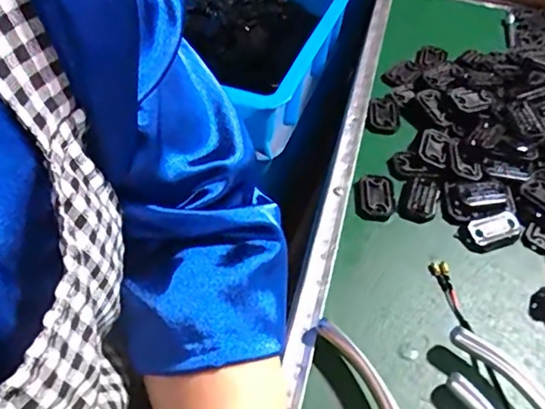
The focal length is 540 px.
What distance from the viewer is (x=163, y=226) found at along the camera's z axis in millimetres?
265

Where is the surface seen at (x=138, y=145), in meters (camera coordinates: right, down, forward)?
(-0.057, -0.025, 0.231)

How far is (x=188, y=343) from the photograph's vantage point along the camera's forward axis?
25.7cm

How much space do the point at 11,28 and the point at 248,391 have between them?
0.595ft

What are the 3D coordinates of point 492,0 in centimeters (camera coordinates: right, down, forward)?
(25.9, -24.1, 63.5)

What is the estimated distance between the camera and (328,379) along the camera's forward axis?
0.335 metres

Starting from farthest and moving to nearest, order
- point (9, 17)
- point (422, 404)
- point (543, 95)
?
point (543, 95)
point (422, 404)
point (9, 17)

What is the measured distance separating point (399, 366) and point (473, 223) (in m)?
0.135

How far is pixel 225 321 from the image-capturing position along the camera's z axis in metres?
0.259

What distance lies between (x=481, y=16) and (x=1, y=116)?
0.589 meters

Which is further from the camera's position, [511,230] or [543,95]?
[543,95]

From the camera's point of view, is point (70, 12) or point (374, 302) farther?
point (374, 302)

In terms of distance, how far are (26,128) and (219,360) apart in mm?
135

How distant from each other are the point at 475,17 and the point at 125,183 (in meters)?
0.531

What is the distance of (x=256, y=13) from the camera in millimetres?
950

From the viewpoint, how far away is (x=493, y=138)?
45.4 centimetres

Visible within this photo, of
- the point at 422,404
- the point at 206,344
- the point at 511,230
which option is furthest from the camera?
the point at 511,230

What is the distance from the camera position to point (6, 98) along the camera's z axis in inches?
6.93

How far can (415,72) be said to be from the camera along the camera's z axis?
1.741 ft

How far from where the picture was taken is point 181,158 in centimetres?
25.8

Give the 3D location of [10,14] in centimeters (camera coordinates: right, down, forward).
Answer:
(-8.4, -6.1, 17.3)

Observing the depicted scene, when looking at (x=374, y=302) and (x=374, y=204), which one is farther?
(x=374, y=204)

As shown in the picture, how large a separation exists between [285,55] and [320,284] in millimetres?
610
